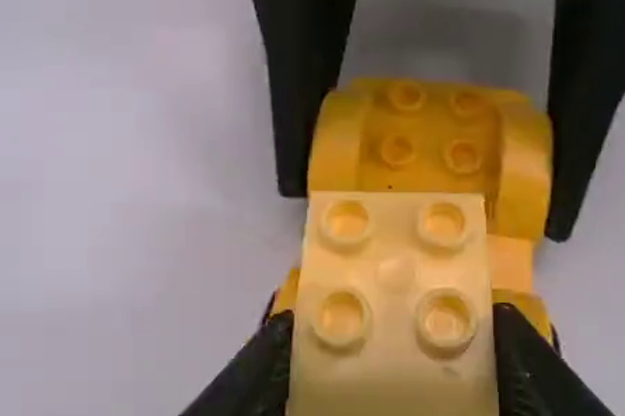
the move, not forward, that aims the claw at the light yellow block at (397, 269)?
right by 0.0 cm, then up by 1.2 cm
